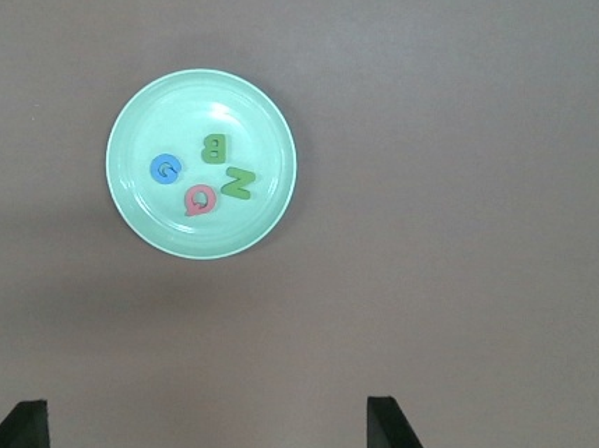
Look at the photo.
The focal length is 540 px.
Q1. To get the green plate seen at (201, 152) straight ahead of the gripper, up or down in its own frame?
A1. up

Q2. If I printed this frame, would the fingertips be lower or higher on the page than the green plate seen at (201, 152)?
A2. Lower

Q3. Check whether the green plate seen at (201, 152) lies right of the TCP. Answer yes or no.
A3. No

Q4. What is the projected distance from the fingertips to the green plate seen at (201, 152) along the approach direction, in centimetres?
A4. 42.9

